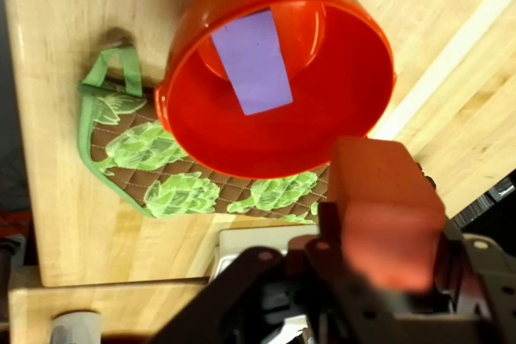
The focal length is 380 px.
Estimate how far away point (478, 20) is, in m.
0.300
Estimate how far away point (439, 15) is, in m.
0.288
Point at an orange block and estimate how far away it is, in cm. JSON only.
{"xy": [388, 200], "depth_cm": 14.4}
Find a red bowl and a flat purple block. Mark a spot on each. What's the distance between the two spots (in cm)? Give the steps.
Red bowl: at (336, 106), depth ~ 26.6 cm
Flat purple block: at (254, 62), depth ~ 24.2 cm
Difference in the image plane ~ 5.9 cm
Depth difference = 26.6 - 24.2 = 2.4 cm
Total distance = sqrt(difference in the image plane**2 + depth difference**2) = sqrt(5.9**2 + 2.4**2) = 6.4 cm
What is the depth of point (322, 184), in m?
0.405
